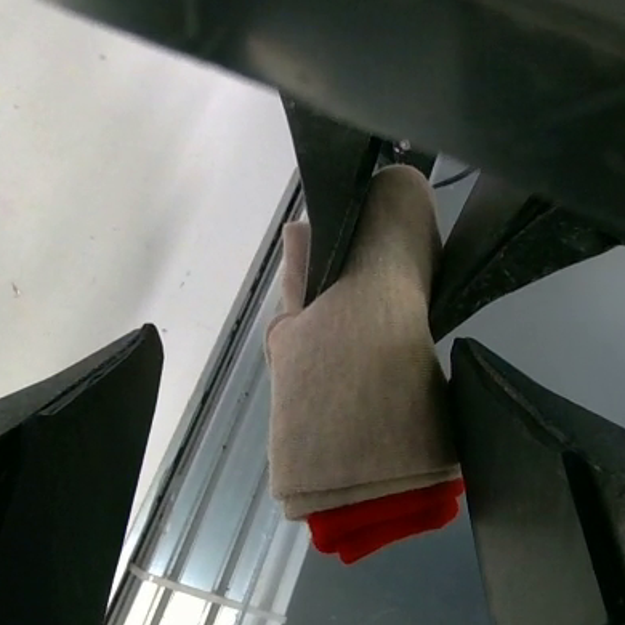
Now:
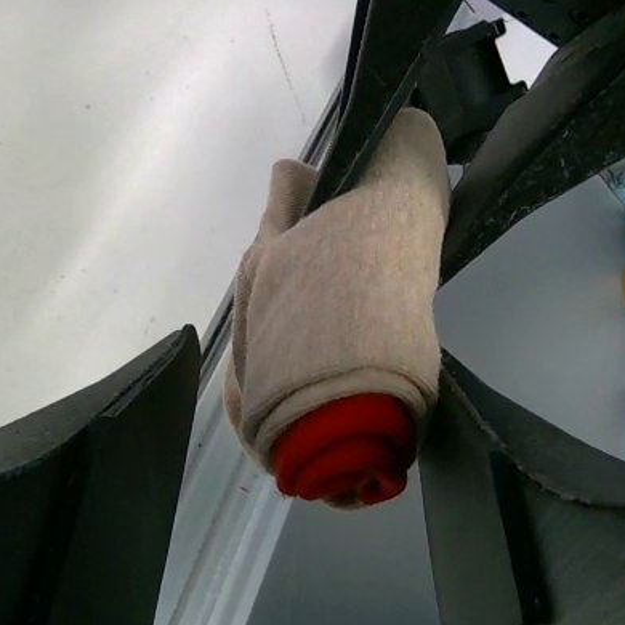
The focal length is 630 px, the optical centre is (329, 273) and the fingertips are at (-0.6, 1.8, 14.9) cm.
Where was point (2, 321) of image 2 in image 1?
[37, 287]
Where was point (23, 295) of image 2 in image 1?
[55, 260]
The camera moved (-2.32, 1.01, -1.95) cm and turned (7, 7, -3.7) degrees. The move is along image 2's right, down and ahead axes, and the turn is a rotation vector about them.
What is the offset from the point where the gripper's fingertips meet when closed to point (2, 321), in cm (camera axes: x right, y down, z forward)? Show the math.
Match in image 1: (37, 287)
Lens distortion: small
Corrected for the turn = (37, 287) rotated by (-7, -7, 3.7) degrees = (-69, 345)
Disparity in x = -69 - 2 = -71 px
Pixels from centre = -69 - 329 = -398 px
Depth = (focal length · move right - pixels from centre · move ahead) / disparity = (630 · (-2.32) - (-398) · (-1.95)) / (-71) = (-1461.6 - 776.1) / (-71) = -2237.7 / (-71) = 31.5 cm
Right of the camera = (x - centre x) · depth / focal length = (2 - 329) · 31.5 / 630 = -16.4 cm
Down from the camera = (y - centre y) · depth / focal length = (321 - 273) · 31.5 / 630 = 2.4 cm
Offset = (right, down, depth) - fingertips = (-16.4, 2.4, 31.5) - (-0.6, 1.8, 14.9) = (-15.8, 0.6, 16.6) cm
Between the fingers? no
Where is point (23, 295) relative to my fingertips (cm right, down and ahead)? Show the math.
Match in image 1: (55, 260)
Lens distortion: small
Corrected for the turn = (55, 260) rotated by (-7, -7, 3.7) degrees = (-44, 317)
Disparity in x = -44 - 23 = -67 px
Pixels from centre = -44 - 329 = -373 px
Depth = (focal length · move right - pixels from centre · move ahead) / disparity = (630 · (-2.32) - (-373) · (-1.95)) / (-67) = (-1461.6 - 727.35) / (-67) = -2188.95 / (-67) = 32.7 cm
Right of the camera = (x - centre x) · depth / focal length = (23 - 329) · 32.7 / 630 = -15.9 cm
Down from the camera = (y - centre y) · depth / focal length = (295 - 273) · 32.7 / 630 = 1.1 cm
Offset = (right, down, depth) - fingertips = (-15.9, 1.1, 32.7) - (-0.6, 1.8, 14.9) = (-15.3, -0.7, 17.8) cm
Between the fingers? no
